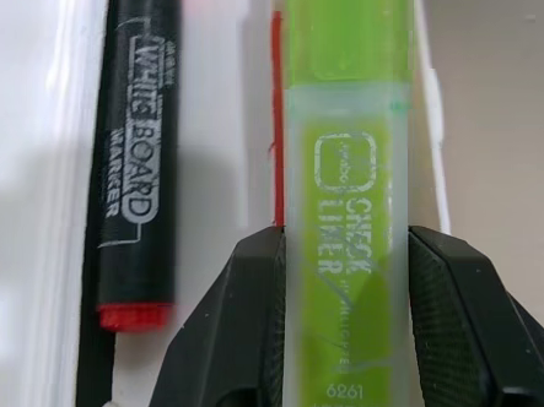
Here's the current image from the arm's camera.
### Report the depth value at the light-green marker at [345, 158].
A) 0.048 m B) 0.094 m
B

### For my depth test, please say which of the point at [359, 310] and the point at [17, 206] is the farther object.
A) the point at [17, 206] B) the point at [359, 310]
A

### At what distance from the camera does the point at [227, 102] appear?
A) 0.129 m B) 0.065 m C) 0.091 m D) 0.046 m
A

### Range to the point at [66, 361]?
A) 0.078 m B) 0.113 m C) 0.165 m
B

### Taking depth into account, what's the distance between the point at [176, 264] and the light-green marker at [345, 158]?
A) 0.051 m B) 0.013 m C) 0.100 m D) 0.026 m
A

